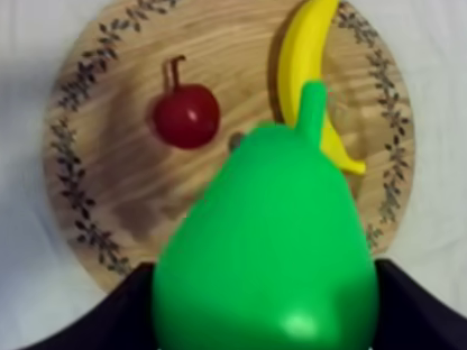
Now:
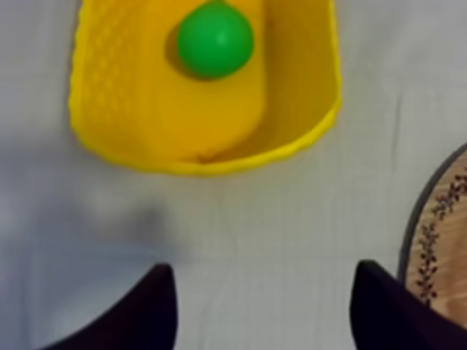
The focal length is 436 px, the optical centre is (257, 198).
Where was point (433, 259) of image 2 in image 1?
[77, 161]
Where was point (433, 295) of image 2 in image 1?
[90, 203]
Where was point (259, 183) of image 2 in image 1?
out of view
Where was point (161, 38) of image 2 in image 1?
out of view
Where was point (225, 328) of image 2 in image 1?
out of view
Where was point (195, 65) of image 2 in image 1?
out of view
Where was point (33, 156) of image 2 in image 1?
out of view
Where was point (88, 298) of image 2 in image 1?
out of view
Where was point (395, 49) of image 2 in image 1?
out of view
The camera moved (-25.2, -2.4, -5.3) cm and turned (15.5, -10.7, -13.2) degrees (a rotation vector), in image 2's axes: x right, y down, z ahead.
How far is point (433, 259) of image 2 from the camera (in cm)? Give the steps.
Same point in image 1: (77, 161)
Lens distortion: too large to triangulate
Depth ≈ 39.5 cm
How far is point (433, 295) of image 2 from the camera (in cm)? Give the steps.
Same point in image 1: (90, 203)
Lens distortion: too large to triangulate
Depth ≈ 39.3 cm
